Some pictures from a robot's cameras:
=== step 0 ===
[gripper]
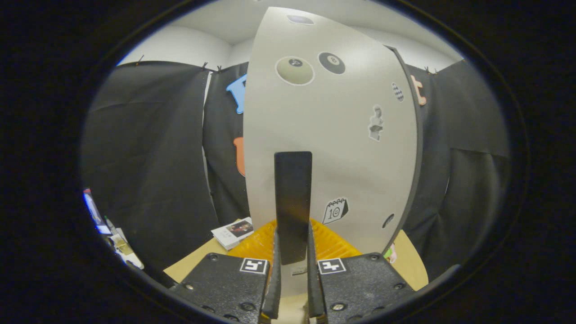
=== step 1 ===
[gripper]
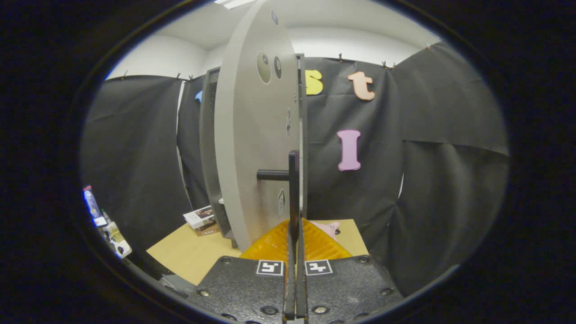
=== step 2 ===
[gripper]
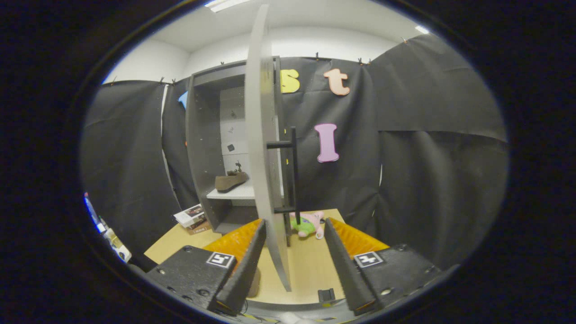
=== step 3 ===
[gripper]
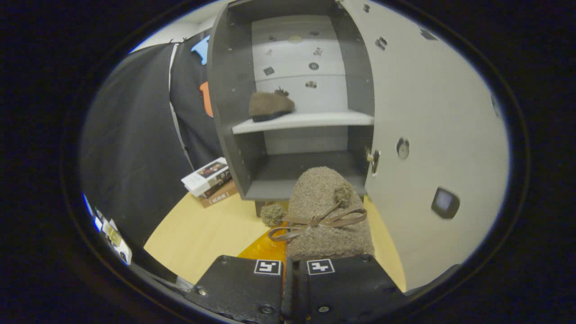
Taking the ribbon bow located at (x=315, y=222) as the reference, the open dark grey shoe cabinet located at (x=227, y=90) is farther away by 18.5 cm.
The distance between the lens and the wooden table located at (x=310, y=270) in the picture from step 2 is 42.6 cm.
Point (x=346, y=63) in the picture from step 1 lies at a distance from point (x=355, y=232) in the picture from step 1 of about 145.1 cm.
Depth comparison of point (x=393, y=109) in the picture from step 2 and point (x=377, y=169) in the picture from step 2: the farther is point (x=377, y=169) in the picture from step 2.
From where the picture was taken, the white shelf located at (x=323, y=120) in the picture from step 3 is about 28.3 cm away.
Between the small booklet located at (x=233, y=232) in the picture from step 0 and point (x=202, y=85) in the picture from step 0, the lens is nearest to the small booklet located at (x=233, y=232) in the picture from step 0.
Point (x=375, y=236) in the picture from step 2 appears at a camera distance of 100.2 cm.
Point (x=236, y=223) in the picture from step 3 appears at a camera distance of 43.5 cm.
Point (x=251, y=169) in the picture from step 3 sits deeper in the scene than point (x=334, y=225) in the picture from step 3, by 33.5 cm.
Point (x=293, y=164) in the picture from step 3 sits 50.0 cm from the camera.
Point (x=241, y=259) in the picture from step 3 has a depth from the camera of 6.3 cm.
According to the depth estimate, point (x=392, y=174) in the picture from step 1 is 90.0 cm from the camera.
